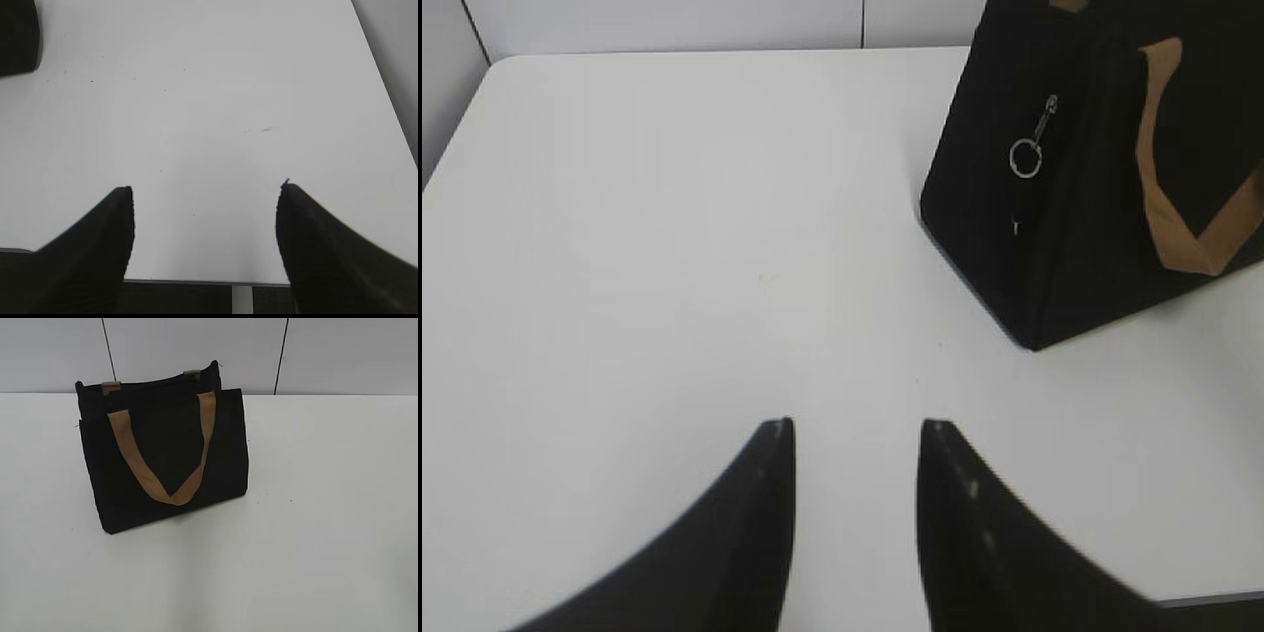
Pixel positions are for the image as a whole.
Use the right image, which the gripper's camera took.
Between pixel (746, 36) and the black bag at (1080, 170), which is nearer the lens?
The black bag at (1080, 170) sits closer.
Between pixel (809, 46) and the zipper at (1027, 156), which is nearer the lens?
The zipper at (1027, 156) sits closer.
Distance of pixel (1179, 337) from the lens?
It's 45.5 centimeters away.
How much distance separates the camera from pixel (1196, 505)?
Its depth is about 37.2 centimeters.
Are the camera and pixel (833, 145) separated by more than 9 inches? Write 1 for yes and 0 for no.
1
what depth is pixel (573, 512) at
The camera is 35.2 centimeters from pixel (573, 512).
